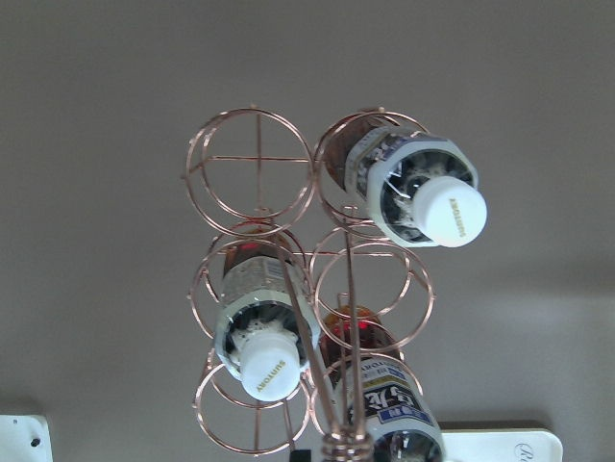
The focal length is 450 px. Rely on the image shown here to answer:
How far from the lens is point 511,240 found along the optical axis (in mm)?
611

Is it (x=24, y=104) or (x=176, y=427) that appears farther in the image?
(x=176, y=427)

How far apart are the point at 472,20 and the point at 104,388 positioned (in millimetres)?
704

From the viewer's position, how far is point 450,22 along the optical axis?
560mm

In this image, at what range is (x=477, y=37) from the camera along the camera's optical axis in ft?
1.85

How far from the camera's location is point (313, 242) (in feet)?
2.00

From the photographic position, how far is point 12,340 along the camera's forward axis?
628mm

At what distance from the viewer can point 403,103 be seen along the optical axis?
57.7 cm

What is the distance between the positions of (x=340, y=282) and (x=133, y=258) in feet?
0.94

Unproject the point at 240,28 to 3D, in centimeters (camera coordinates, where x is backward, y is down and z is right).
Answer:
(-55.8, -25.6, -8.4)

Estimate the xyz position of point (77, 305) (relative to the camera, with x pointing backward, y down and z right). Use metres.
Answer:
(-0.620, 0.100, -0.320)

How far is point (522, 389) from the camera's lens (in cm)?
65.2

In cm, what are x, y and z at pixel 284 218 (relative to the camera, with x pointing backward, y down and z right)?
(-60.3, -2.0, -3.1)

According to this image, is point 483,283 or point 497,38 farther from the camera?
point 483,283

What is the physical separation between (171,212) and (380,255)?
0.29 m

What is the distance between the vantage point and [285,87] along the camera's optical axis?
1.876 feet

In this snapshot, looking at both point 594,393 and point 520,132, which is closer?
point 520,132

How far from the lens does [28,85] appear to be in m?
0.56

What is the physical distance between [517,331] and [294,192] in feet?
1.22

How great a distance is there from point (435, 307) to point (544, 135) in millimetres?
270

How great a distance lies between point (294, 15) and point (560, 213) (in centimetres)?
43.7
